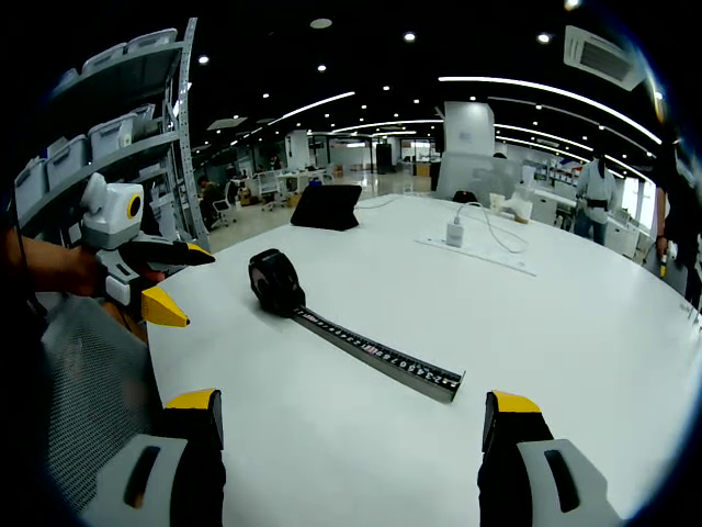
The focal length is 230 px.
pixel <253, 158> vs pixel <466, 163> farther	Pixel <253, 158>
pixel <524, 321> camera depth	10.5 inches
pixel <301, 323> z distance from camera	11.9 inches
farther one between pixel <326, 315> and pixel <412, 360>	Pixel <326, 315>
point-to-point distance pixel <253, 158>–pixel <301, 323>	240.6 inches
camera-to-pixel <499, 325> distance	10.6 inches
